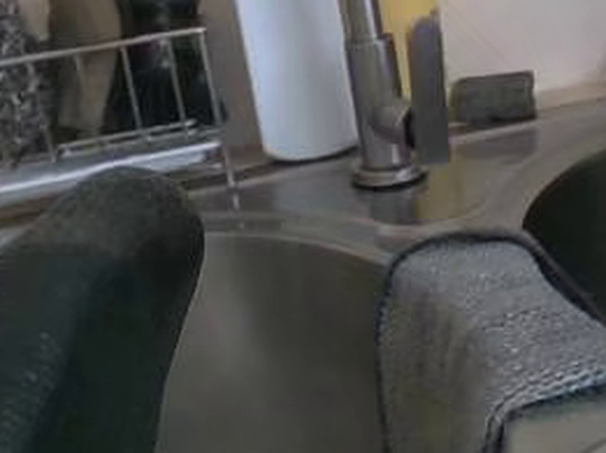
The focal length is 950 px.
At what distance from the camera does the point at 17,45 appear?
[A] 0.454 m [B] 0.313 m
A
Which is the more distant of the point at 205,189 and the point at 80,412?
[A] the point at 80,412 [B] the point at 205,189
B
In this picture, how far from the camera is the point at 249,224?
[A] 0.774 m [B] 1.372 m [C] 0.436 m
C
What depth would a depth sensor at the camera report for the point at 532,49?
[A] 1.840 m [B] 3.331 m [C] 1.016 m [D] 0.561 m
D
